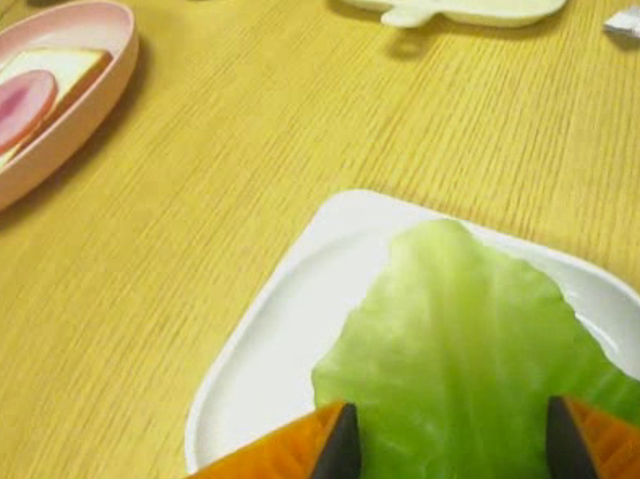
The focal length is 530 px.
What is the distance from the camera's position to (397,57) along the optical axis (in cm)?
26.7

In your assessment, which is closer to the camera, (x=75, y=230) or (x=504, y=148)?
(x=504, y=148)

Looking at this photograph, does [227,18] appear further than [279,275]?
Yes

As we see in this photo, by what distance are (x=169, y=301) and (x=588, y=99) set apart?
0.214 m

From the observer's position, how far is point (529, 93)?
0.754ft

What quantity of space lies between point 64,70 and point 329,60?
0.172 m

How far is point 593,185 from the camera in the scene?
19.1 cm

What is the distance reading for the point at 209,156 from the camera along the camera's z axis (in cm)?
25.2

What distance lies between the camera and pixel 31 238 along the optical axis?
0.812ft

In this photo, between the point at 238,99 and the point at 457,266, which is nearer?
the point at 457,266

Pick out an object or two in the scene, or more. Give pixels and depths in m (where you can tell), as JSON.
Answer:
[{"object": "lettuce leaf", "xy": [460, 408]}, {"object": "bread", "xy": [15, 104], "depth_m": 0.276}, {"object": "pink plate", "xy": [17, 180], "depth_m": 0.243}]

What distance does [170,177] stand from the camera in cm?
25.0

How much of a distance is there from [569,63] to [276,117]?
0.154 m

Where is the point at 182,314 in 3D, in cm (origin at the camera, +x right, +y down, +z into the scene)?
(-5.5, 3.4, 20.2)

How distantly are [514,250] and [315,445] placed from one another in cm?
9.8

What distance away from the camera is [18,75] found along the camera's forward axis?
29.8 cm

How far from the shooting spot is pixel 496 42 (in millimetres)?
258

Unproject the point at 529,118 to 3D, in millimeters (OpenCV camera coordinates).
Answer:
(93, -63, 220)
